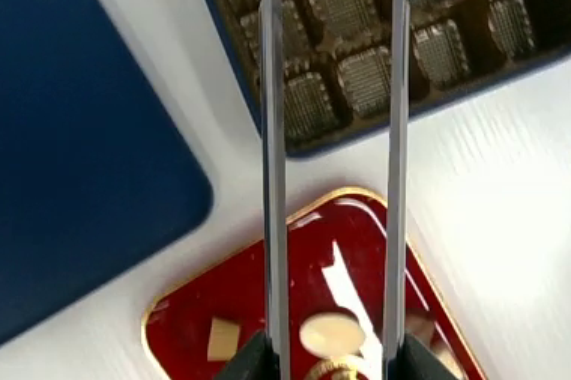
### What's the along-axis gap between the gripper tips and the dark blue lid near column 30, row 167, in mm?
187mm

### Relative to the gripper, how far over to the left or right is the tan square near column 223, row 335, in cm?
left: 6.9cm

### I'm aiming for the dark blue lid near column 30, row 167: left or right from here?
left

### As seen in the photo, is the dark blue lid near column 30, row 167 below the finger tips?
no

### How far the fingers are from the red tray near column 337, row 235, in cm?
21.7cm

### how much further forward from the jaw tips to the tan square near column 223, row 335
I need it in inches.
4.5in

